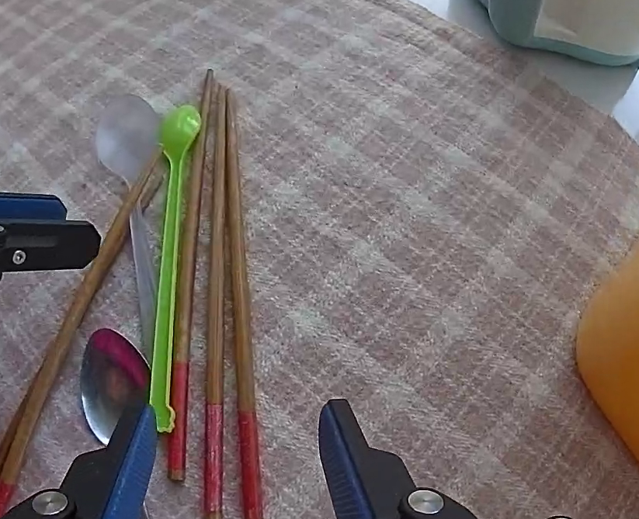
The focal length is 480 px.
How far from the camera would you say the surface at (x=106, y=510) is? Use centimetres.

Roughly 7.0 cm.

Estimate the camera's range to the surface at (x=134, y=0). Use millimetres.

Roughly 307 mm.

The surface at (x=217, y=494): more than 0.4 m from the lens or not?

Nope.

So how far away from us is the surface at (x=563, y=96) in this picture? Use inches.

Roughly 10.5 in.

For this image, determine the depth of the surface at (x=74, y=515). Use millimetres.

Roughly 67 mm.

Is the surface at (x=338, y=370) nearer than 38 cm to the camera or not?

Yep.

